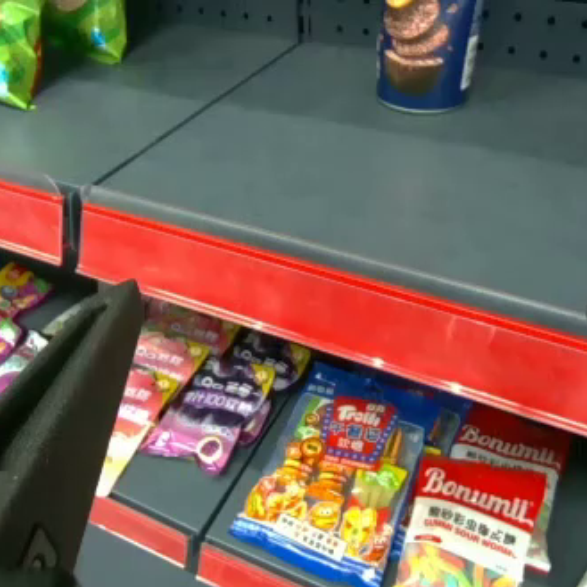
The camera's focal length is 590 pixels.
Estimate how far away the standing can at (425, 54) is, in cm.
38.7
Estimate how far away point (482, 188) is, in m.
0.324
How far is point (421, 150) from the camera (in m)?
0.358
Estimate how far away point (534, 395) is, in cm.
24.7
